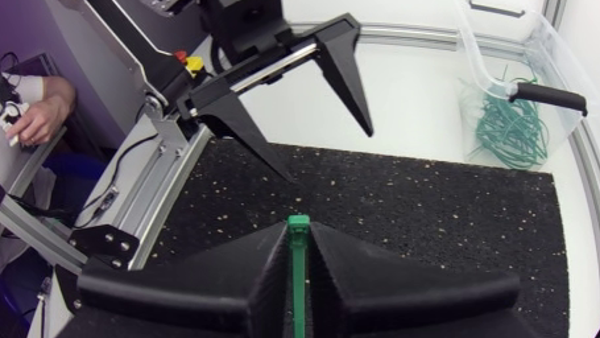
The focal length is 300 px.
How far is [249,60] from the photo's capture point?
0.214 meters

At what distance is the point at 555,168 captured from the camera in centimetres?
37.1

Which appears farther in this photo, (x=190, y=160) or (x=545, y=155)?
(x=190, y=160)

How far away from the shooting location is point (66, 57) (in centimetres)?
103.9

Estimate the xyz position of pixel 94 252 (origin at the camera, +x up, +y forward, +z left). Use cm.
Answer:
(-13.0, 35.8, 30.5)

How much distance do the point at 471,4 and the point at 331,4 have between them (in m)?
0.339

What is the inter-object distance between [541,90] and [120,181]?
670 millimetres

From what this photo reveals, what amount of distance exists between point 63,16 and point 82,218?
1085mm

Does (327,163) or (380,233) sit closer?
(380,233)

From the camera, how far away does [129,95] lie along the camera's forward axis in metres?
1.436

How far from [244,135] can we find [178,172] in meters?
0.286

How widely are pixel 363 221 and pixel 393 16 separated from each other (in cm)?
50.9

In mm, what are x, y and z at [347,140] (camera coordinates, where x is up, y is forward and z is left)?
(45, 479, -77)

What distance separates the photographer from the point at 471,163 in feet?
1.328

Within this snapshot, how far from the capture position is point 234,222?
40.6 centimetres

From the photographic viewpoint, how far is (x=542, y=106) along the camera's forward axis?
28.3 centimetres

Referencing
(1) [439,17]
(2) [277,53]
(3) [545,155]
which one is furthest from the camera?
(1) [439,17]

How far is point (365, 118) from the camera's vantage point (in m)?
0.220

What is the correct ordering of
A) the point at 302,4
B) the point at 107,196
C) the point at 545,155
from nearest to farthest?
the point at 545,155 < the point at 107,196 < the point at 302,4

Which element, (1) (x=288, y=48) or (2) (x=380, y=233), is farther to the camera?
(2) (x=380, y=233)

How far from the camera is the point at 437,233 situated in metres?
0.347

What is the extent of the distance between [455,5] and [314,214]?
41.0 centimetres

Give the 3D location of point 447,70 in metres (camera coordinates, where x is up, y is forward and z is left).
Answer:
(0.205, 0.557, -0.314)
